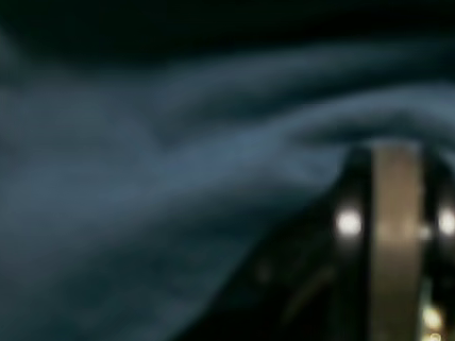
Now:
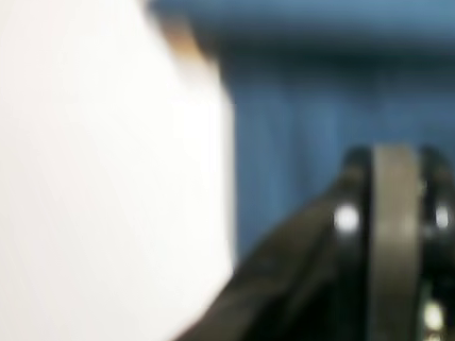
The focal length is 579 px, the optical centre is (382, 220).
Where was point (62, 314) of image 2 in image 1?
out of view
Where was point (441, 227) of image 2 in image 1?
on the gripper
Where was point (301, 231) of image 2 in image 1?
on the gripper
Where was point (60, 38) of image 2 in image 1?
out of view
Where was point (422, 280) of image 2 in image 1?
on the gripper
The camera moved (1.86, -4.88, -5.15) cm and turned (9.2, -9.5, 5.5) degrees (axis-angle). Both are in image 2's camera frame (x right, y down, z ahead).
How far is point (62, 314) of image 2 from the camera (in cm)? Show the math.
Match in image 1: out of view, so can't triangulate
Depth: about 20.2 cm
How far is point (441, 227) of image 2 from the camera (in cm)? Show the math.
Match in image 1: it moves with the camera, so can't triangulate
Depth: about 9.6 cm
